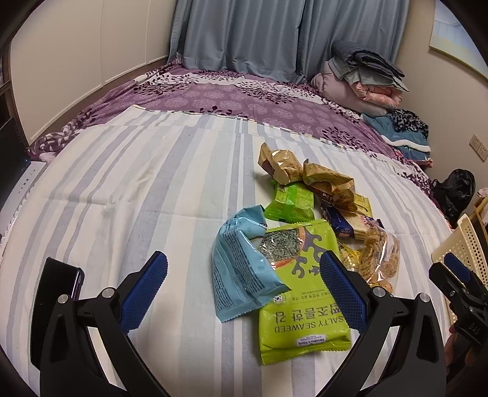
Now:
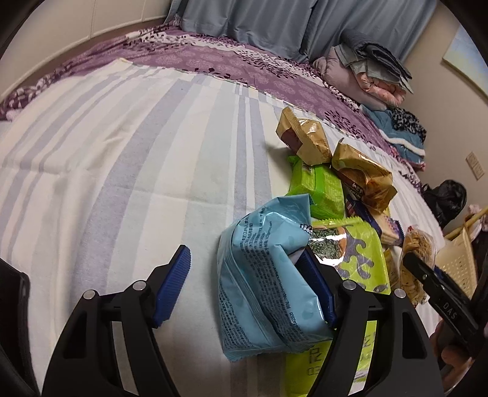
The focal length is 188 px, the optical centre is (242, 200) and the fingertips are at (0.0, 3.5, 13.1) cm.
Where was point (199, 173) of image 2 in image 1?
[203, 199]
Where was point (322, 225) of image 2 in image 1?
[291, 227]
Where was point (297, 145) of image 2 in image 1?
[272, 171]
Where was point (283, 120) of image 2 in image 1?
[262, 154]
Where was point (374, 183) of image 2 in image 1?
[337, 190]
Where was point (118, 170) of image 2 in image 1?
[149, 200]
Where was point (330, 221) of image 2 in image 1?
[298, 223]
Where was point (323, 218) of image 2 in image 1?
[293, 222]
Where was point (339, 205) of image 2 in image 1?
[308, 212]
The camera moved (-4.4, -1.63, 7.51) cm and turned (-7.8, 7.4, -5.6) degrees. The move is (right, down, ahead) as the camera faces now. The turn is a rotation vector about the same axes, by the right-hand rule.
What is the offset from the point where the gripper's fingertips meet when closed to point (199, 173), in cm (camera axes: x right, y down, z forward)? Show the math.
Same point in image 1: (203, 199)
Lens distortion: small
Without the rotation = (203, 199) rotated by (7.8, -7.4, 5.6) degrees = (178, 167)
Disparity in x = 178 - 199 = -21 px
Pixels from centre = 178 - 242 = -64 px
Depth = (focal length * move right - pixels from centre * move ahead) / disparity = (188 * (-4.4) - (-64) * 7.51) / (-21) = (-827.2 - (-480.64)) / (-21) = -346.56 / (-21) = 16.5 cm
Right of the camera = (x - centre x) * depth / focal length = (199 - 242) * 16.5 / 188 = -3.8 cm
Down from the camera = (y - centre y) * depth / focal length = (173 - 200) * 16.5 / 188 = -2.4 cm
From the fingertips = (right, down, depth) - fingertips = (-3.8, -2.4, 16.5) - (0.0, 3.5, 13.1) = (-3.8, -5.9, 3.4) cm
Is that point where the fingertips would close? no
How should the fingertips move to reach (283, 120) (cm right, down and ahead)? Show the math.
Same point in image 1: (262, 154)
Lens distortion: too large to triangulate
Estimated depth ≈ 19.8 cm
Right of the camera ≈ 4.8 cm
Down from the camera ≈ -9.1 cm
From the fingertips = (right, down, depth) - fingertips = (4.8, -9.1, 19.8) - (0.0, 3.5, 13.1) = (4.8, -12.6, 6.7) cm
Is that point where the fingertips would close? no
